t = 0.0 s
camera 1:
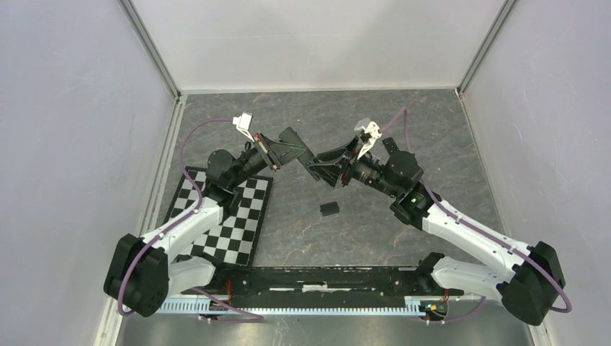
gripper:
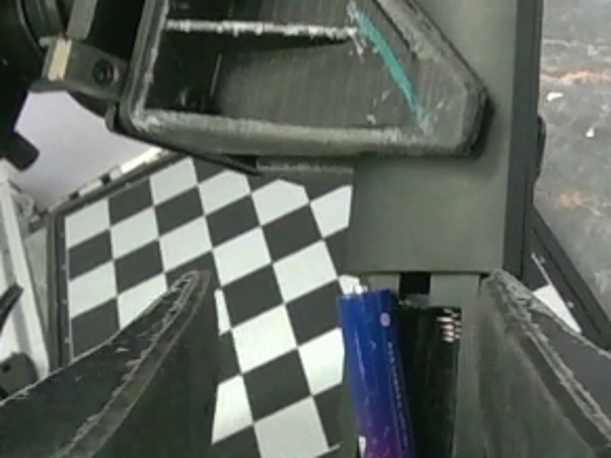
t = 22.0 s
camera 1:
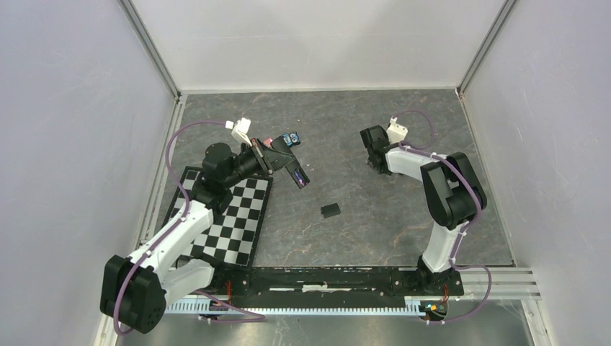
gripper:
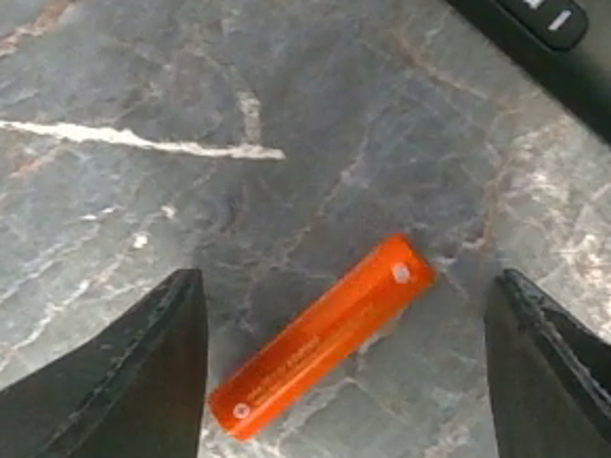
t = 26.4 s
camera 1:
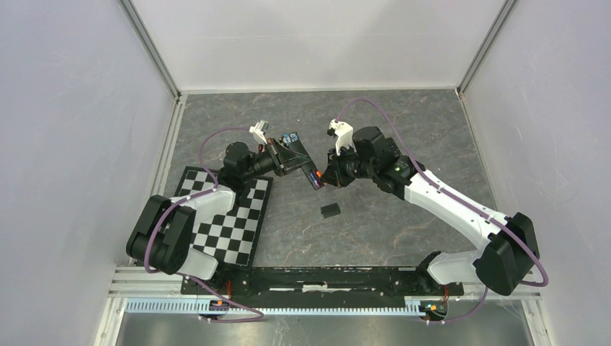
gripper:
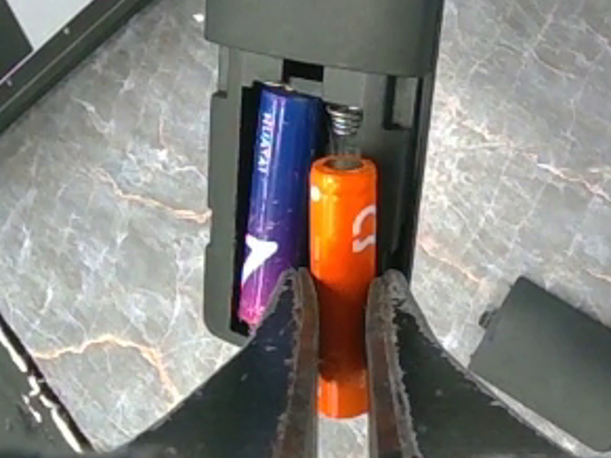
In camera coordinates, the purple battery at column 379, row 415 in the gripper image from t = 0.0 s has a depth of 167 millimeters.
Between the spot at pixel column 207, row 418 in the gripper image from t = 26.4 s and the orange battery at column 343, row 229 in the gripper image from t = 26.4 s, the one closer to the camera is the spot at pixel column 207, row 418 in the gripper image from t = 26.4 s.
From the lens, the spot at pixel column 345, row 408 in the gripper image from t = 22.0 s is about 158 millimeters away.
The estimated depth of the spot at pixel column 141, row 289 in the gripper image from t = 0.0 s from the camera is 603 millimeters.
